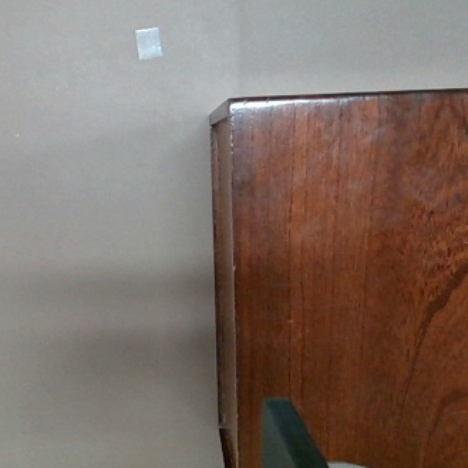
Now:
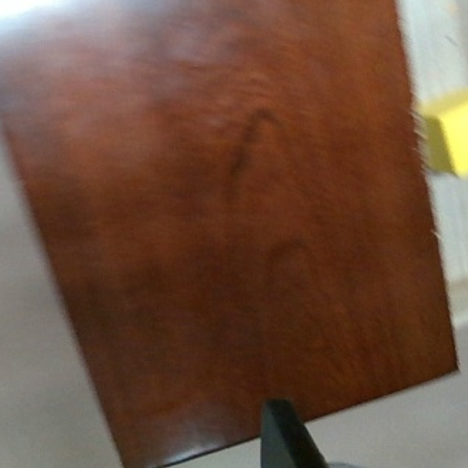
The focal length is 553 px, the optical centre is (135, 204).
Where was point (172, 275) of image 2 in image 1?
[346, 390]
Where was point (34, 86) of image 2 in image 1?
[275, 187]
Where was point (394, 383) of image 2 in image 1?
out of view
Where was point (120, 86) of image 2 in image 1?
[350, 207]
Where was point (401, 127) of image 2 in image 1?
out of view
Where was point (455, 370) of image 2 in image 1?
out of view
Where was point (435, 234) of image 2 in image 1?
out of view
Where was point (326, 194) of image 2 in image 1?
out of view
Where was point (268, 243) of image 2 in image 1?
[444, 386]
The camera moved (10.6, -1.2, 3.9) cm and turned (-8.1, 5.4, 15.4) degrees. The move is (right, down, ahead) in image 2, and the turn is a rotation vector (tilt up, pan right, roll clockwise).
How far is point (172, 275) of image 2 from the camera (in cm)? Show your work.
Same point in image 1: (346, 390)
Lens distortion: small
Without the rotation = (346, 390) rotated by (8.1, -5.4, -15.4) degrees = (312, 251)
Disparity in x = 312 - 172 = 140 px
Pixels from centre = 312 - 135 = 177 px
Depth = (focal length * move right - pixels from centre * move ahead) / disparity = (553 * 10.6 - 177 * 3.9) / 140 = (5861.8 - 690.3) / 140 = 5171.5 / 140 = 36.9 cm
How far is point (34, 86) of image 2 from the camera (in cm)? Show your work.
Same point in image 1: (275, 187)
Lens distortion: small
Without the rotation = (275, 187) rotated by (8.1, -5.4, -15.4) degrees = (203, 80)
Disparity in x = 203 - 34 = 169 px
Pixels from centre = 203 - 135 = 68 px
Depth = (focal length * move right - pixels from centre * move ahead) / disparity = (553 * 10.6 - 68 * 3.9) / 169 = (5861.8 - 265.2) / 169 = 5596.6 / 169 = 33.1 cm
